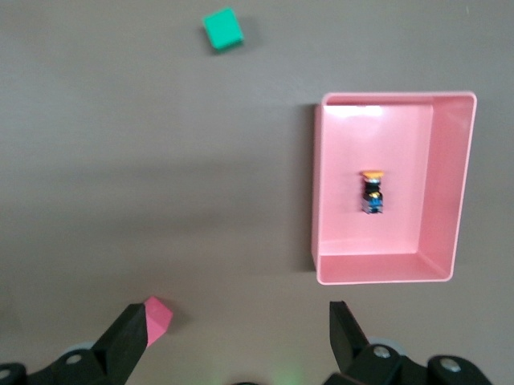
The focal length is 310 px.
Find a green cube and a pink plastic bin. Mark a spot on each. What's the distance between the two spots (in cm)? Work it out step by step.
Green cube: pixel (222, 26), depth ≈ 49.7 cm
Pink plastic bin: pixel (413, 136), depth ≈ 58.5 cm
Offset across the image ≈ 38.7 cm
Depth offset = 58.5 − 49.7 = 8.8 cm
Straight-line distance = √(offset across the image² + depth offset²) = √(38.7² + 8.8²) = 39.7 cm
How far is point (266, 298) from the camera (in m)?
0.658
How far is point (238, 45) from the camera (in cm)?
53.9
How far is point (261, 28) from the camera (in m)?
0.540
